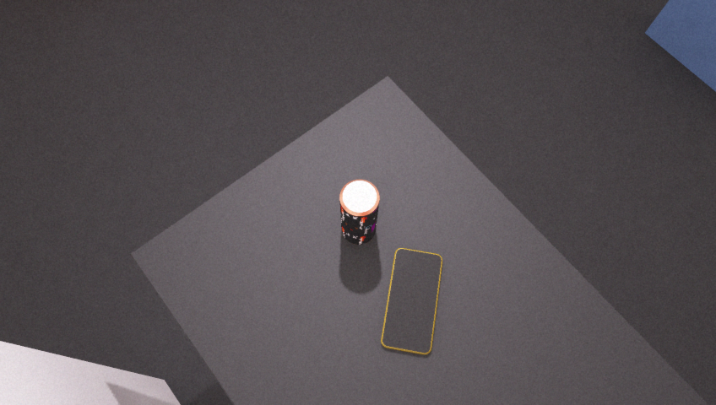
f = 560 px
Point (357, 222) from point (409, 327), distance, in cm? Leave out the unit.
17.6

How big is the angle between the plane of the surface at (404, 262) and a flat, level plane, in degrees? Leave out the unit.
0

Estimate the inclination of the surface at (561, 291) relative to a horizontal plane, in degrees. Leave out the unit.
0

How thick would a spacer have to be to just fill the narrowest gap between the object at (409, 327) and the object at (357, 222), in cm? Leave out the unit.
4.0

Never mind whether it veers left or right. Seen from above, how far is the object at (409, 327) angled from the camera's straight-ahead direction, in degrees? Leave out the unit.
9

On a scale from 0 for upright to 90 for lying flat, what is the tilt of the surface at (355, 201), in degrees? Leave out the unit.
90

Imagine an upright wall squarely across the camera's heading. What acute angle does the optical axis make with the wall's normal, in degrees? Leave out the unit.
68

